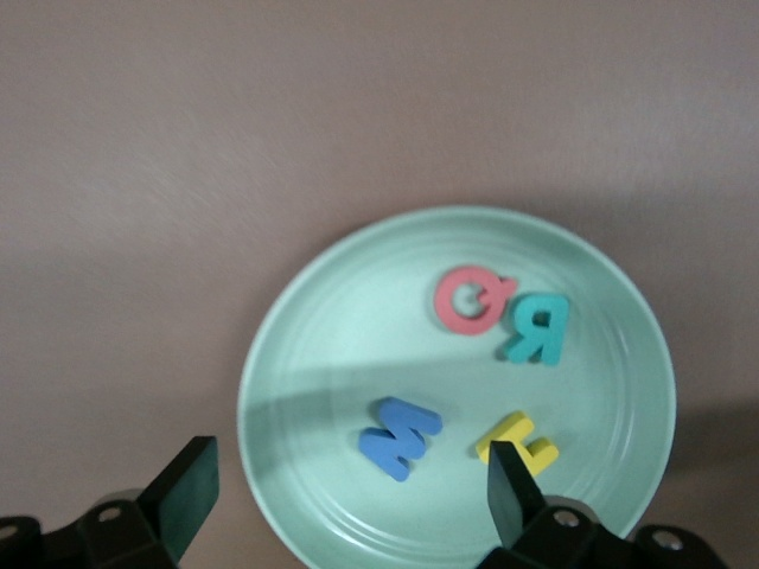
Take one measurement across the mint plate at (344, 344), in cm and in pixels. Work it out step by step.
True size ~ 19.4 cm
Opposite edges: (240, 388), (674, 388)
Size in the image = 674 - 240 = 434 px
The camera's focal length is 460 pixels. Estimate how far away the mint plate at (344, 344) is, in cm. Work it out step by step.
Distance from the camera = focal length * true size / size in the image = 460 * 19.4 / 434 = 20.6 cm
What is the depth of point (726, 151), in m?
0.217
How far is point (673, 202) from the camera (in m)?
0.220
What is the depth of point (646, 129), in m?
0.214
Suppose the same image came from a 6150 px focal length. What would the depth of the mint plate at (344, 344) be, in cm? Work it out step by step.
Distance from the camera = focal length * true size / size in the image = 6150 * 19.4 / 434 = 274.9 cm
